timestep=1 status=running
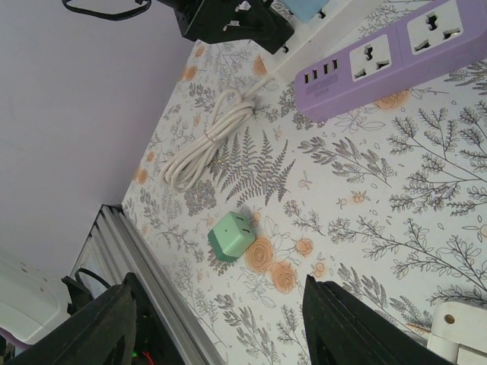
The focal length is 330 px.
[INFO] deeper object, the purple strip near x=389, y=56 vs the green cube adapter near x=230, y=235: the green cube adapter
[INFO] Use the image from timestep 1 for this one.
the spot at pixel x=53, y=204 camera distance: 608 millimetres
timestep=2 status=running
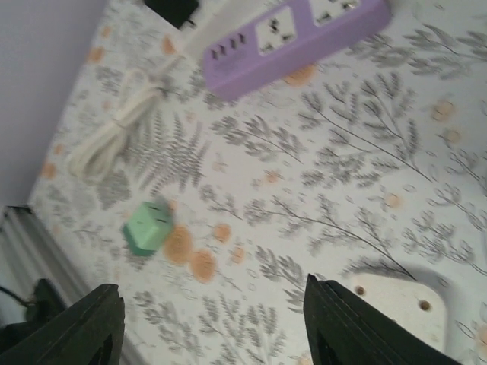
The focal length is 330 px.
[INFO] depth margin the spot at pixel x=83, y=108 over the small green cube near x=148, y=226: 168 millimetres
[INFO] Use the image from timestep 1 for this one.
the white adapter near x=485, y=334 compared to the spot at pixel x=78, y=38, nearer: the white adapter near x=485, y=334
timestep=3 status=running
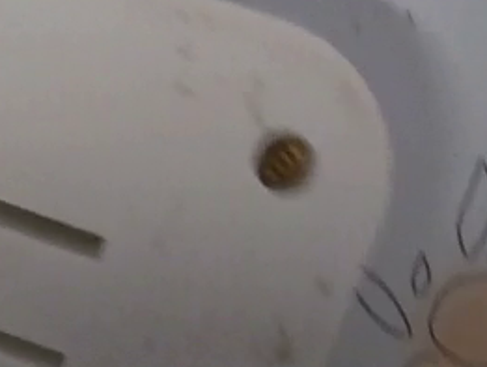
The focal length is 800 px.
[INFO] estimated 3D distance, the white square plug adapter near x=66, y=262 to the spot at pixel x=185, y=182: 14 millimetres
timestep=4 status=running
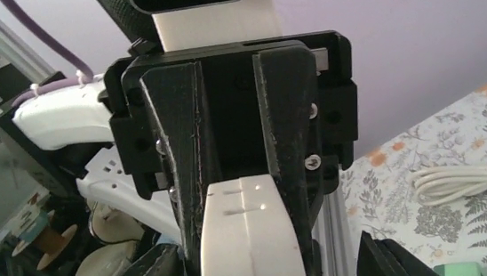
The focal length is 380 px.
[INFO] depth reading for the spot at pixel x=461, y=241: 418 millimetres
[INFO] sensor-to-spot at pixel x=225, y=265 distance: 67 millimetres
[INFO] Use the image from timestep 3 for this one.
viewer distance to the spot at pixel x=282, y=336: 79 millimetres
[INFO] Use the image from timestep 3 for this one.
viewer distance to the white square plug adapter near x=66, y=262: 77 millimetres
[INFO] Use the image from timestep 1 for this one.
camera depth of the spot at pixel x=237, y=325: 358 millimetres
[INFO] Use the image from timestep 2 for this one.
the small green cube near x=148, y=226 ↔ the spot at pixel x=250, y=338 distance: 142 millimetres
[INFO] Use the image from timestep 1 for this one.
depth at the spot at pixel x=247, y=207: 392 millimetres
